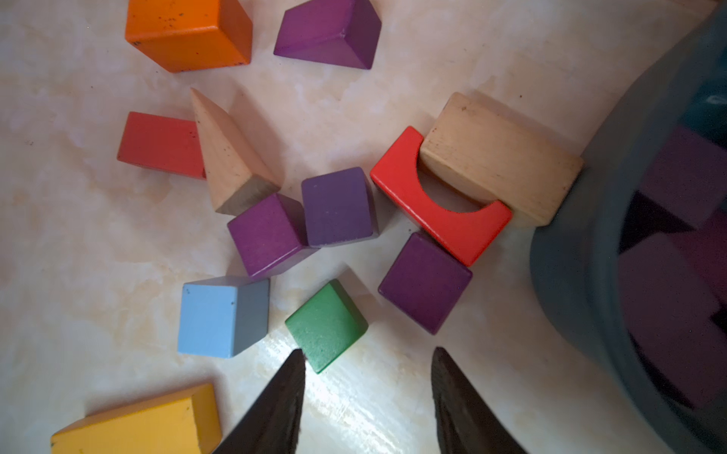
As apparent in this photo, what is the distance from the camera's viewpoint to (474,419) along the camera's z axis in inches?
2.58

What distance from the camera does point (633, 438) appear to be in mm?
114

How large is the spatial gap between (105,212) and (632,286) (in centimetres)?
28.1

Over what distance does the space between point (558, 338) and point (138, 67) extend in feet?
0.972

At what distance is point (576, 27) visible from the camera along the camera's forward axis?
13.7 cm

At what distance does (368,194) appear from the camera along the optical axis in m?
0.121

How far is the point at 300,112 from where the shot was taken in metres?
0.154

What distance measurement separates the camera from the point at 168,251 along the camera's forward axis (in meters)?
0.158

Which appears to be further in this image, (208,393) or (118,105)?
(118,105)

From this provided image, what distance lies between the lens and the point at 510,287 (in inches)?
5.04

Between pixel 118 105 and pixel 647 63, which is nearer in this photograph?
pixel 647 63

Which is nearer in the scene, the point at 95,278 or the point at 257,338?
the point at 257,338

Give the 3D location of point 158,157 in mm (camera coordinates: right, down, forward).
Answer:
(-120, -33, 148)

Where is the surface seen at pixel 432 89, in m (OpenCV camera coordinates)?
(0.038, -0.068, 0.144)

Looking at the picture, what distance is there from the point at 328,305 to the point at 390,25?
6.04 inches

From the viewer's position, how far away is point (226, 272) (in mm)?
151

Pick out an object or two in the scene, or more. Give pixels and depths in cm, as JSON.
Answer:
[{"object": "green block", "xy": [326, 324], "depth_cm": 12.4}]

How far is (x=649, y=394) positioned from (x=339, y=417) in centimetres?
12.3
